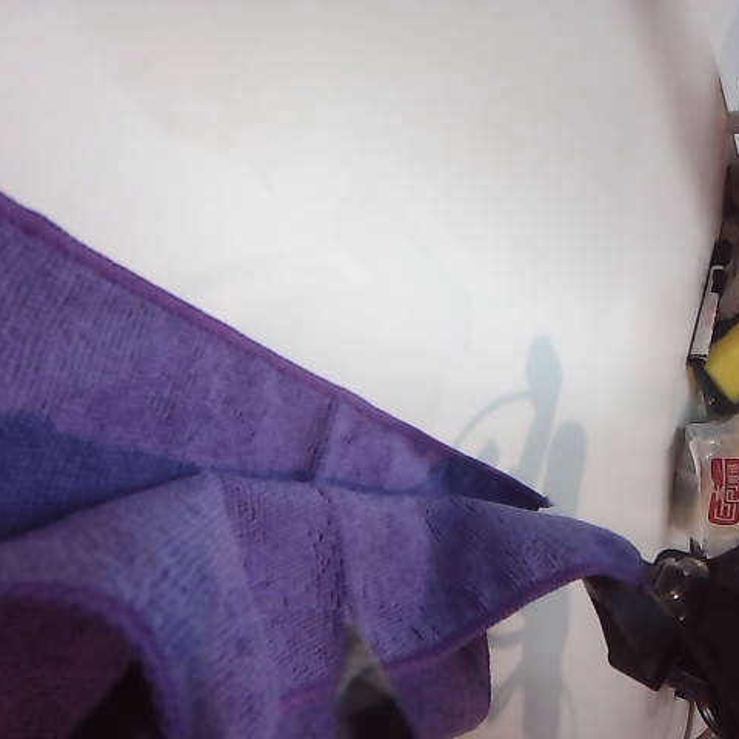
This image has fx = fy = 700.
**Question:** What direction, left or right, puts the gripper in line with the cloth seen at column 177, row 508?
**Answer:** left

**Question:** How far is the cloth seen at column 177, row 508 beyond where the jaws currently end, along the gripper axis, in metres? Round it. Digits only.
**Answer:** 0.06

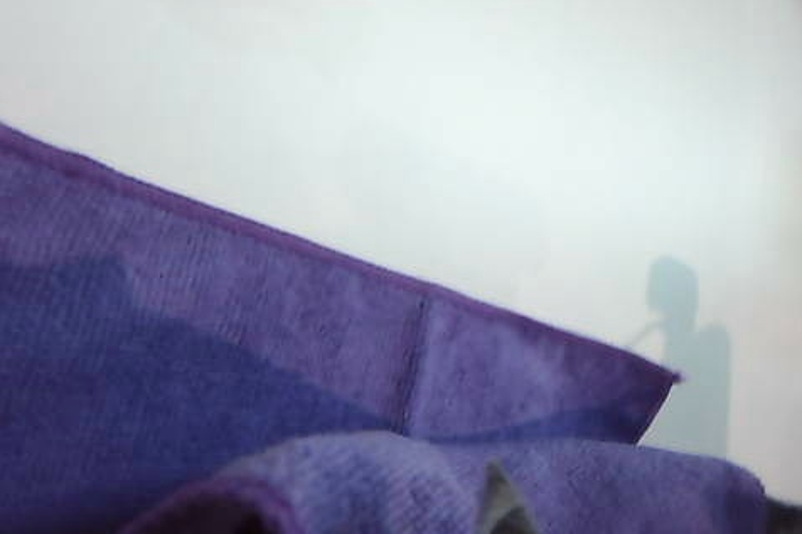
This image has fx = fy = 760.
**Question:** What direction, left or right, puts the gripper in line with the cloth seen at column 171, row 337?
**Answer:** left

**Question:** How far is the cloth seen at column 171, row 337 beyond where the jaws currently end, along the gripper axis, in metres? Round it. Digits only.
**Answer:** 0.07

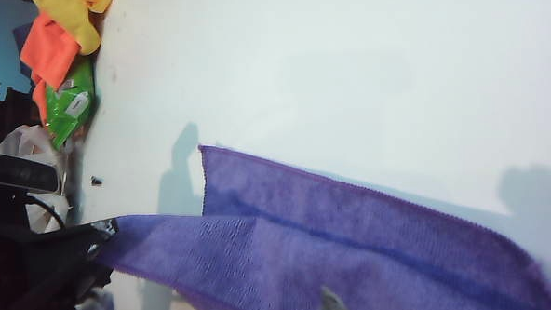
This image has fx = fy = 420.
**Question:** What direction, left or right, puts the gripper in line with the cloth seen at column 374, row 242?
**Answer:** right

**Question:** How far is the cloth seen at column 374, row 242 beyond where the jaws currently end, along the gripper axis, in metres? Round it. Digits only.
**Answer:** 0.10

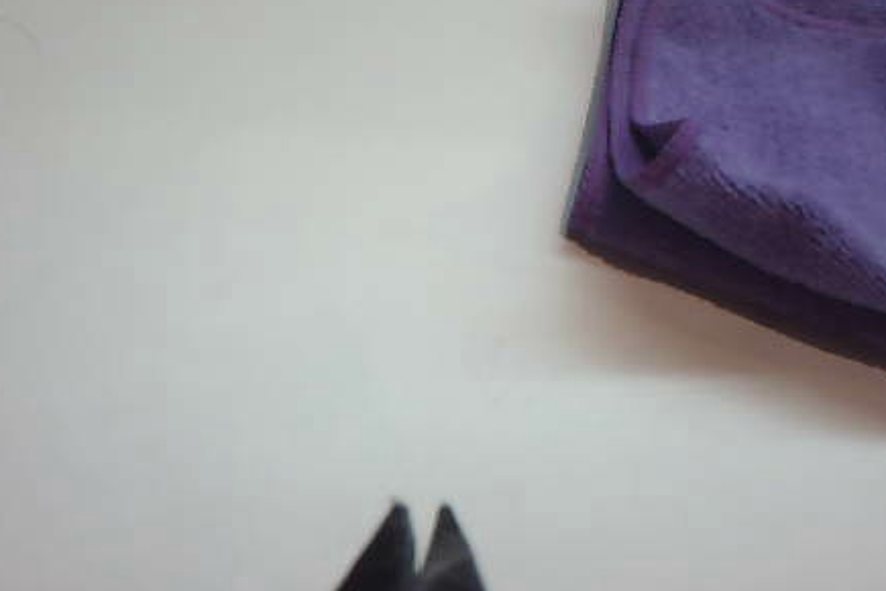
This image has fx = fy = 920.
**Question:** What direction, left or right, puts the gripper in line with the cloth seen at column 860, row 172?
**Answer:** right

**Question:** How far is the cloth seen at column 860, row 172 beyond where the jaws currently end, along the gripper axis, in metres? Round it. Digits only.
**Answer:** 0.17

